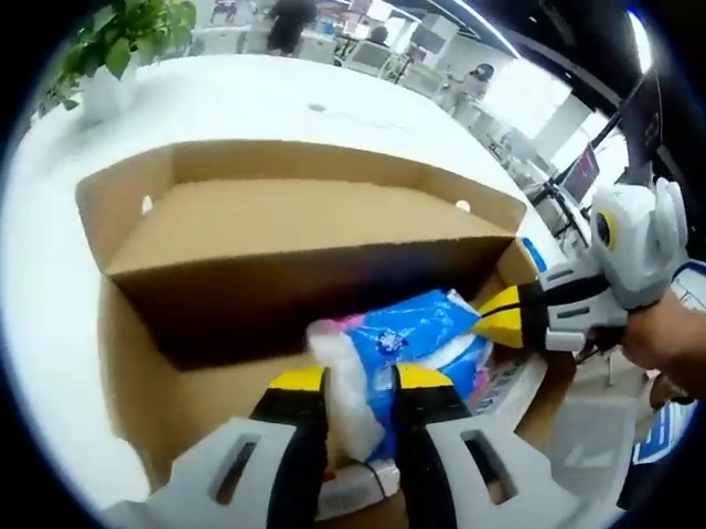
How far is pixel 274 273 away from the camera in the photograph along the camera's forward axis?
0.329 feet

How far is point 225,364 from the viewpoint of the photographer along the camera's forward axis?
122 millimetres

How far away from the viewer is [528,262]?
0.582 ft

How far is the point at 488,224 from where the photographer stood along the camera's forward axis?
206 millimetres

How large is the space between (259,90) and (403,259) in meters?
0.476

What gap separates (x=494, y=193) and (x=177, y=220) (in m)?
0.280

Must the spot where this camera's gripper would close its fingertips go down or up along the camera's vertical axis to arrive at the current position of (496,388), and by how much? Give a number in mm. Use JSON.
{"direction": "down", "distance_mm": 47}

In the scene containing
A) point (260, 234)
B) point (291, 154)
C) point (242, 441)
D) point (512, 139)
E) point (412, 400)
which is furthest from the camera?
point (512, 139)

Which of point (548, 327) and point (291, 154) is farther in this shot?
point (291, 154)

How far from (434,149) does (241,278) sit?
0.506 metres

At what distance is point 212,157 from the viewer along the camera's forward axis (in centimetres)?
16.4

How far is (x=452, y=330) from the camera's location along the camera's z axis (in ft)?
0.481

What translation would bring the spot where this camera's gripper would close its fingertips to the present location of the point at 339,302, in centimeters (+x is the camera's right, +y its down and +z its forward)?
(-1.2, -2.6, 2.0)

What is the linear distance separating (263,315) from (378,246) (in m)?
0.075

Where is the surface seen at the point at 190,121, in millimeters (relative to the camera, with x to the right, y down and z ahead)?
(-262, -216, 233)

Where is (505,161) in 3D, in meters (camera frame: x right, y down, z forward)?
(1.629, -1.150, 2.083)

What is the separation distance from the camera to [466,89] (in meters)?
2.461

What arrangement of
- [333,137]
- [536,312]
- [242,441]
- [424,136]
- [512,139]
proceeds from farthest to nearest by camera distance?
1. [512,139]
2. [424,136]
3. [333,137]
4. [536,312]
5. [242,441]

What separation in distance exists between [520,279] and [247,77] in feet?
2.174

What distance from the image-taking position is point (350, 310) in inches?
6.26

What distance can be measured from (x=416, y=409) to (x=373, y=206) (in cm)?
14.4

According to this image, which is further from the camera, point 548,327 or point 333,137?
point 333,137

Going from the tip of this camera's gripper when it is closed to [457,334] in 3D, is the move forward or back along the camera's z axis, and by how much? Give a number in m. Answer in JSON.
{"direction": "forward", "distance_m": 0.024}

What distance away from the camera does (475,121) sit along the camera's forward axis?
365.3 cm

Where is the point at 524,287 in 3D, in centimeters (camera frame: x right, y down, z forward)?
(13.3, 2.0, 15.6)

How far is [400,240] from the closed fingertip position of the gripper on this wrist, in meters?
0.067

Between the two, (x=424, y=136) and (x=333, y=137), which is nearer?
(x=333, y=137)
